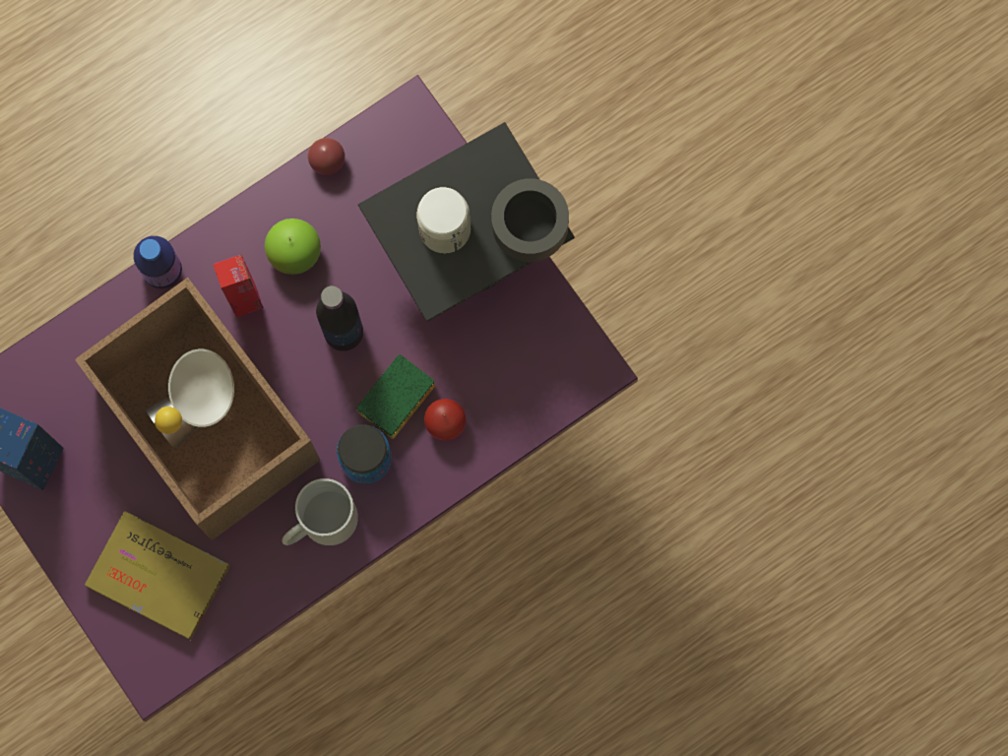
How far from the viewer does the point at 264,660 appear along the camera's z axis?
430.6 cm

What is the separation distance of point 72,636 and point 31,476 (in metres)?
0.841

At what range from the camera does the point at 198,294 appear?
11.561 feet

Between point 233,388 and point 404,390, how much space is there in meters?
0.251

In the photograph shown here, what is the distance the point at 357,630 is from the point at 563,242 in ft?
3.479

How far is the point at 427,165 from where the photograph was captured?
11.711ft

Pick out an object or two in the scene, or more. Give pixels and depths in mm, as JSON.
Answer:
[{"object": "sponge", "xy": [396, 396], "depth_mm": 3629}, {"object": "bottle", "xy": [339, 319], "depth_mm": 3518}]

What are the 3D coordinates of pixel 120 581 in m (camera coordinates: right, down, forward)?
(-0.563, 0.298, 3.588)

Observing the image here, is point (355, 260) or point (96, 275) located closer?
point (355, 260)

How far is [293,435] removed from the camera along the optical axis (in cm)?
364.1

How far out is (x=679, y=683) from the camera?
14.080 feet

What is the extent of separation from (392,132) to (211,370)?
472 millimetres

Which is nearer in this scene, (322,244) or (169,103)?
(322,244)

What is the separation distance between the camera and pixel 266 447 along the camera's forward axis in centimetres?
364.8

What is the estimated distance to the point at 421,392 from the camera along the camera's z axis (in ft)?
11.909

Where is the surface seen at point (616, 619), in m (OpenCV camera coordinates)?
(0.199, 0.426, 4.315)

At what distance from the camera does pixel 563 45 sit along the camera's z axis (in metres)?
4.526
